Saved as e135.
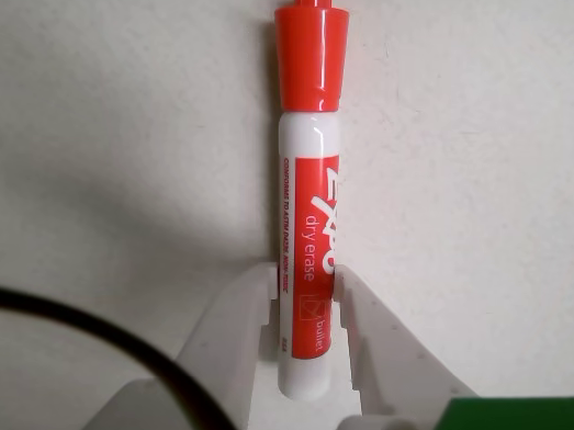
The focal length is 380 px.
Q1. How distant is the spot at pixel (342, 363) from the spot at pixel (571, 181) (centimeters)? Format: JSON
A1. {"value_cm": 11.1}

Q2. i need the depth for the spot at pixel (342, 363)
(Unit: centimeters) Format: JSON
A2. {"value_cm": 16.0}

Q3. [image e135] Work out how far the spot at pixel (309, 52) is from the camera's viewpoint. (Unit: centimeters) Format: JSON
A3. {"value_cm": 10.8}

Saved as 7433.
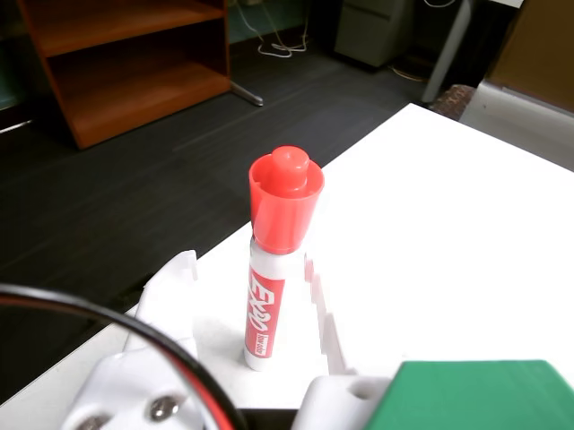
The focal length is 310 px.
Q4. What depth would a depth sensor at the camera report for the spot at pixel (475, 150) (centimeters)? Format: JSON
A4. {"value_cm": 27.7}

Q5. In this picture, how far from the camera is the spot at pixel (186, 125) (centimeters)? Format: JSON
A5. {"value_cm": 133.2}

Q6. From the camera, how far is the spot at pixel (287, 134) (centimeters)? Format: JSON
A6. {"value_cm": 134.8}

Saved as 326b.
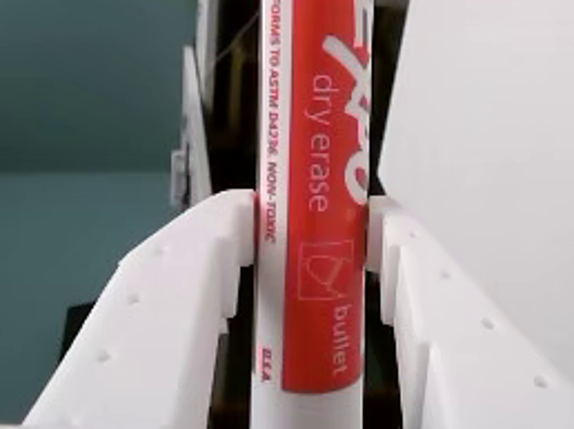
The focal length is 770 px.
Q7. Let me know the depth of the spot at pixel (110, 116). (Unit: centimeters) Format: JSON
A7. {"value_cm": 257.3}

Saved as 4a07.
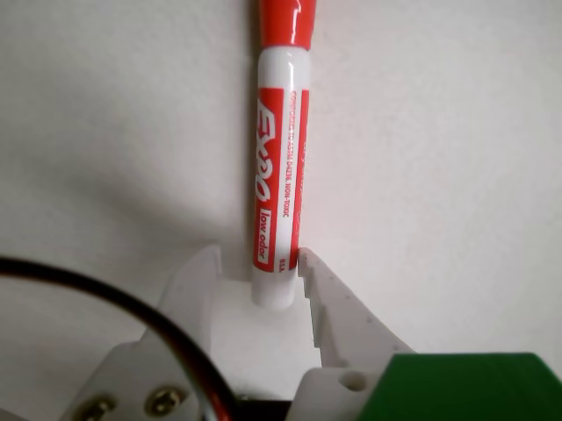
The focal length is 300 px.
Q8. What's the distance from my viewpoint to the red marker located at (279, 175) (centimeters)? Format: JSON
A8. {"value_cm": 10.9}

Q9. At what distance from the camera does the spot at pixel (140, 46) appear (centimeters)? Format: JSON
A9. {"value_cm": 10.2}

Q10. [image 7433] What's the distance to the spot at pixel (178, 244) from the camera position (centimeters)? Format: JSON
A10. {"value_cm": 91.2}

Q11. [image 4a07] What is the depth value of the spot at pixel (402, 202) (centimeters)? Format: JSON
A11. {"value_cm": 12.4}

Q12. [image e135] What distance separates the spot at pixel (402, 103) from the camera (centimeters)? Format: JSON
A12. {"value_cm": 12.3}

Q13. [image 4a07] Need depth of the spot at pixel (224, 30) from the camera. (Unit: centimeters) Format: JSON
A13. {"value_cm": 10.1}

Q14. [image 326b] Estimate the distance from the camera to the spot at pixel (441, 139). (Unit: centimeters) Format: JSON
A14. {"value_cm": 43.2}

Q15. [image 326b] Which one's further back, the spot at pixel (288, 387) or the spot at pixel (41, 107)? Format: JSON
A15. {"value": "spot at pixel (41, 107)"}

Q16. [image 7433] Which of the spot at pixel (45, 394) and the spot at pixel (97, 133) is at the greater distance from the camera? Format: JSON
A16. {"value": "spot at pixel (97, 133)"}

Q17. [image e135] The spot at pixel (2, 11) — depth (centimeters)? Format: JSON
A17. {"value_cm": 11.6}

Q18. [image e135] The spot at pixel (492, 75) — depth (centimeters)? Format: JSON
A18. {"value_cm": 11.9}

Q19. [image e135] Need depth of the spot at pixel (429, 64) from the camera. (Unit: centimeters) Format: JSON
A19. {"value_cm": 11.9}

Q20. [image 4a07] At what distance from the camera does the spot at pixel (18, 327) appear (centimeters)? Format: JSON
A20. {"value_cm": 14.2}

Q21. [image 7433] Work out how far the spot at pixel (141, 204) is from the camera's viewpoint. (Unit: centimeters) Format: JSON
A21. {"value_cm": 100.7}

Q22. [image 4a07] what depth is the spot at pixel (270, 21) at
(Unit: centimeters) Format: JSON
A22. {"value_cm": 9.3}

